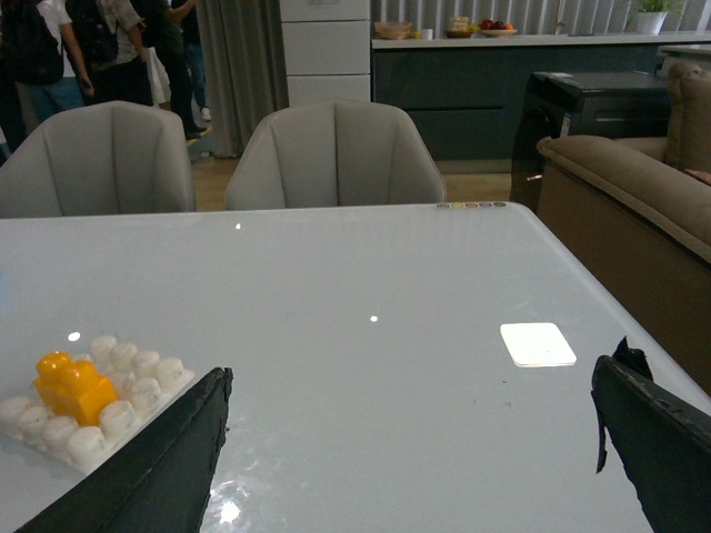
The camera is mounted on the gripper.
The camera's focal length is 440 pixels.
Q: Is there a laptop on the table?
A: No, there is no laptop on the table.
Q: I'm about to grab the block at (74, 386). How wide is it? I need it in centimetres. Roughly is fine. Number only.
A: 7
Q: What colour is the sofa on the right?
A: The sofa is brown.
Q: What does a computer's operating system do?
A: It manages the computer's hardware and lets other programs run on it.
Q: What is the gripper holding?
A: Nothing
